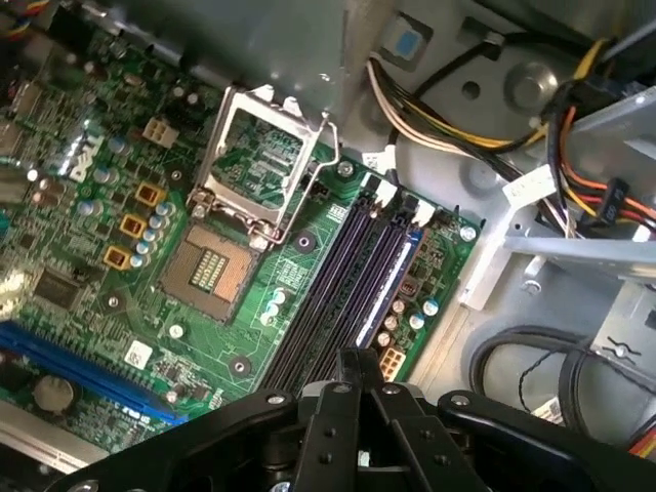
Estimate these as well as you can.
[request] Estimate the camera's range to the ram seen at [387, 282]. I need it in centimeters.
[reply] 19 centimeters
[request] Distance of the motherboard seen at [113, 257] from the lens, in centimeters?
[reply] 21 centimeters
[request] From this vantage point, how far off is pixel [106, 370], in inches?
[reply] 8 inches
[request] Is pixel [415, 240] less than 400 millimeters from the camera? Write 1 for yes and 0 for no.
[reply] 1
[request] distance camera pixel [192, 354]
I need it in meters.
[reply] 0.21 meters
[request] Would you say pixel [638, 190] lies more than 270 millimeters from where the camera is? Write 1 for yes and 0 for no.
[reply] 0
